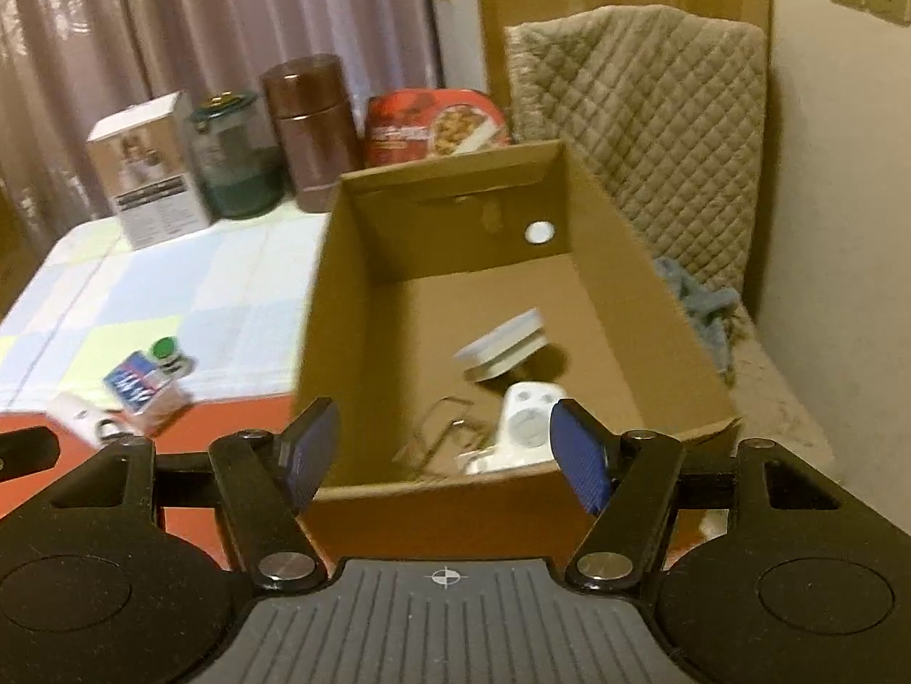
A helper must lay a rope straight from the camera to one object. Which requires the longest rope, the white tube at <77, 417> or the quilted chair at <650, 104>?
the quilted chair
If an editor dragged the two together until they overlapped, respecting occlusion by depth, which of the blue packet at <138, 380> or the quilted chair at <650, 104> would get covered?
the quilted chair
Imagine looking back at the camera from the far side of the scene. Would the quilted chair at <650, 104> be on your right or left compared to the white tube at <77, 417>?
left
